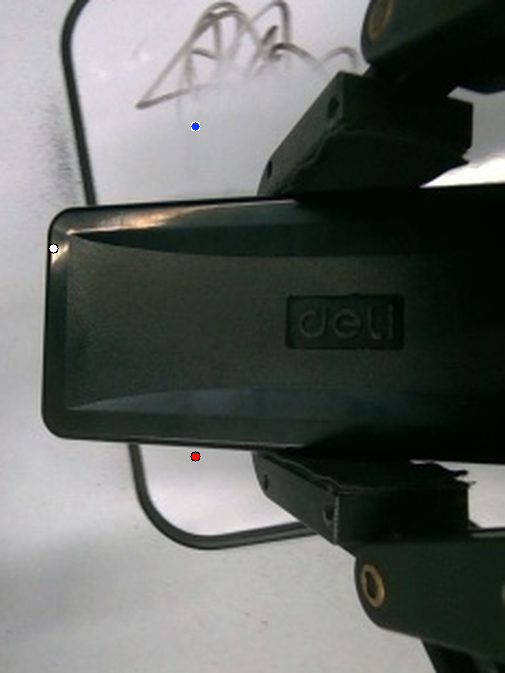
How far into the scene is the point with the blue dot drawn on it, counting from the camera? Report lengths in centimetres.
13.2 cm
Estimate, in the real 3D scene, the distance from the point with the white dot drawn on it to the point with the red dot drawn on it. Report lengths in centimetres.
6.0 cm
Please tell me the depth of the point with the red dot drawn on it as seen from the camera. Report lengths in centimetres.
11.8 cm
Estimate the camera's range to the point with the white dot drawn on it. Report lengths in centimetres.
8.8 cm
